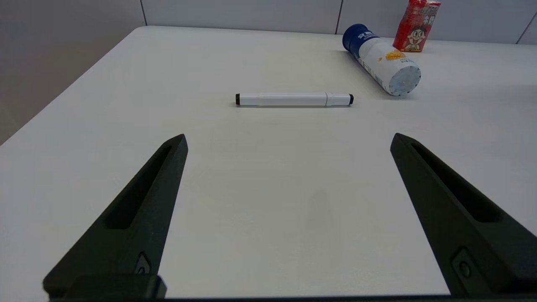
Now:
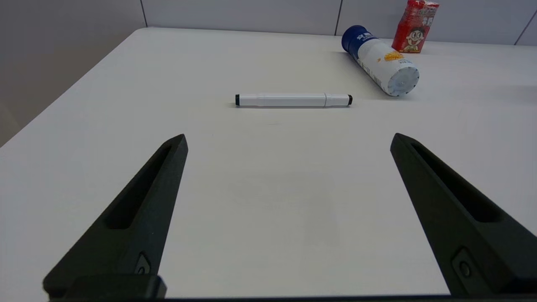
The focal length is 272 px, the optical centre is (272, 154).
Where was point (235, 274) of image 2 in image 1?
[236, 275]
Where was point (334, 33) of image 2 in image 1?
[335, 32]
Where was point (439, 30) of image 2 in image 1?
[441, 29]
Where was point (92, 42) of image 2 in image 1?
[92, 41]
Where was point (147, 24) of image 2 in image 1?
[146, 23]
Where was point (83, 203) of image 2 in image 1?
[82, 203]
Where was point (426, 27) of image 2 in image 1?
[427, 25]
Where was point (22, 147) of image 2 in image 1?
[22, 146]
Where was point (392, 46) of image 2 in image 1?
[394, 45]
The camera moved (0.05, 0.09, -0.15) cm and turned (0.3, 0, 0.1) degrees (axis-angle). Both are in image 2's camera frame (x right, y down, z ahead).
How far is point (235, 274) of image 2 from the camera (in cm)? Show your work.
Match in image 1: (236, 275)
Lens distortion: small
With the camera's turn undone = (236, 275) rotated by (-0.3, 0, -0.1) degrees = (236, 277)
Shift in y = 277 − 274 = 3 px, too small to triangulate
Depth ≈ 17.9 cm
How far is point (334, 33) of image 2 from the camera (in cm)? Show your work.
Match in image 1: (335, 32)
Lens distortion: small
With the camera's turn undone = (335, 32) rotated by (-0.3, 0, -0.1) degrees = (335, 34)
Shift in x = 335 − 334 = 1 px, too small to triangulate
Depth ≈ 57.7 cm
